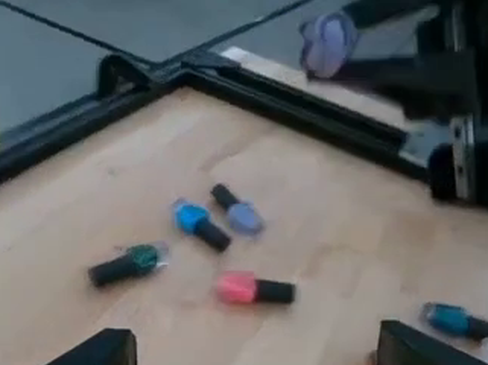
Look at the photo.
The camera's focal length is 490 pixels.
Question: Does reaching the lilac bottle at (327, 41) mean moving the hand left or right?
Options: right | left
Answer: right

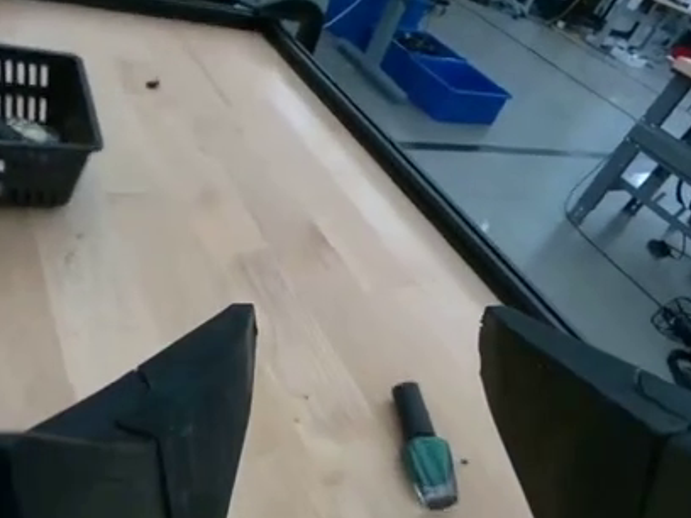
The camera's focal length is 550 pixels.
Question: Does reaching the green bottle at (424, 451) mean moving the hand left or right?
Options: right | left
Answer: right

